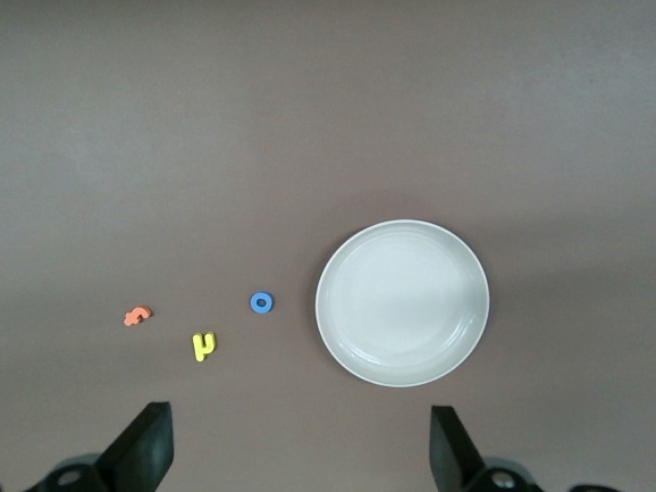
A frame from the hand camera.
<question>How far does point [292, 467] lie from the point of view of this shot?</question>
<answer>Its depth is about 55.7 cm.</answer>
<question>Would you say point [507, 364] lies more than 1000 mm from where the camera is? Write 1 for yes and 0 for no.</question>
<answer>0</answer>
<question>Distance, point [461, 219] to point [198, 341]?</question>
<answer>My estimate is 34.1 cm.</answer>
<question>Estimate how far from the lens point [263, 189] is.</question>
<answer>Around 50.0 cm.</answer>
